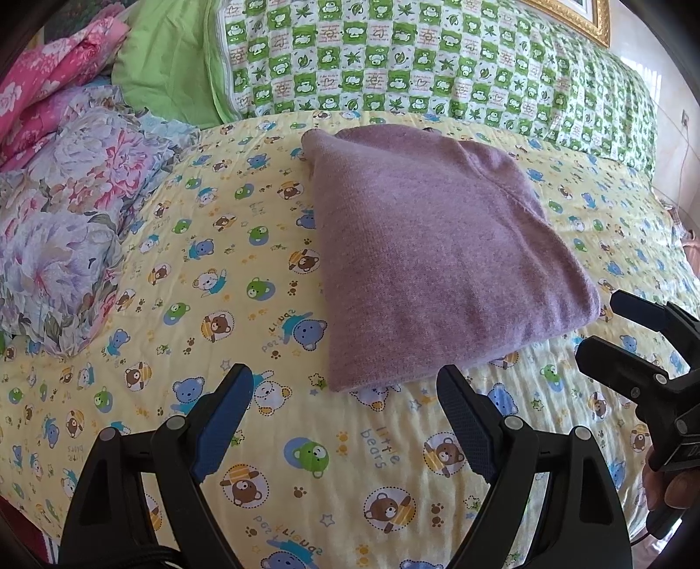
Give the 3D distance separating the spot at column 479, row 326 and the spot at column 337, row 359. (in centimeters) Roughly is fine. Roughly 9 cm
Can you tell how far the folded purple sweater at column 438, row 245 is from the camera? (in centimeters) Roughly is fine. Roughly 17 cm
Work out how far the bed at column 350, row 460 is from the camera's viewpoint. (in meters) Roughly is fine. Roughly 0.15 m
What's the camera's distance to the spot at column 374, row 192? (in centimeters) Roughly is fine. Roughly 20 cm
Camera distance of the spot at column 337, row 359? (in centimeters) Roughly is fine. Roughly 16 cm
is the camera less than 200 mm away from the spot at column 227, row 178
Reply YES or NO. NO
